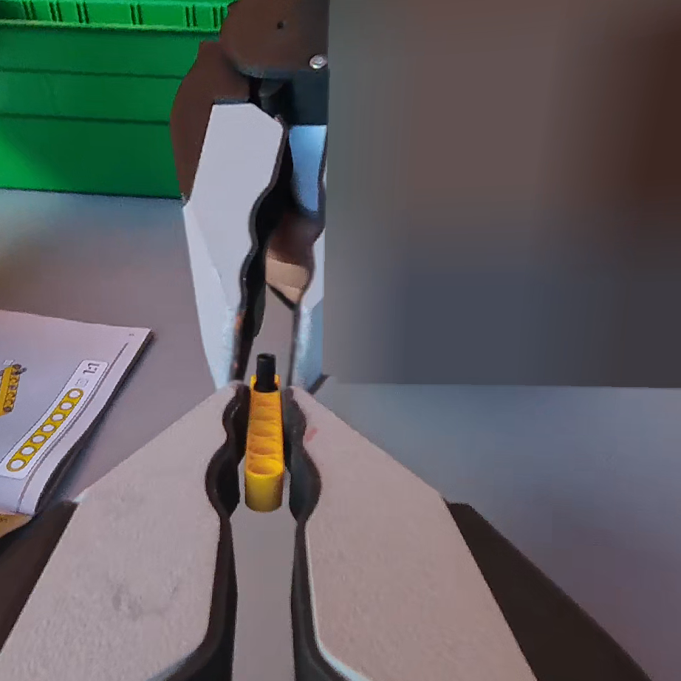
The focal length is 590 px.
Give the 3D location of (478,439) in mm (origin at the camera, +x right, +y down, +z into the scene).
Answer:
(57, 46, 257)

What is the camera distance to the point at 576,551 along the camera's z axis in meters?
0.21

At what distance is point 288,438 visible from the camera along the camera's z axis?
0.407 ft

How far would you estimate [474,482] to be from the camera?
0.24m

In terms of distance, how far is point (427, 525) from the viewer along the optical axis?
0.293 feet

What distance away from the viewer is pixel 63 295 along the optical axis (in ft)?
1.05

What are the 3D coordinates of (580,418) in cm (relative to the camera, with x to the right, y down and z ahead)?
(10.3, 3.9, 27.3)

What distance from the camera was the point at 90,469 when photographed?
0.729ft

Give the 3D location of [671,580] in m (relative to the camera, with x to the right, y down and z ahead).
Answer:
(0.113, 0.086, 0.209)

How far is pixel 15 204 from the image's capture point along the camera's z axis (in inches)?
15.83

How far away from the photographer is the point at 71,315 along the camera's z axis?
1.000 feet

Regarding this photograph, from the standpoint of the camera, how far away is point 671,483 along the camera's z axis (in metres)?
0.25
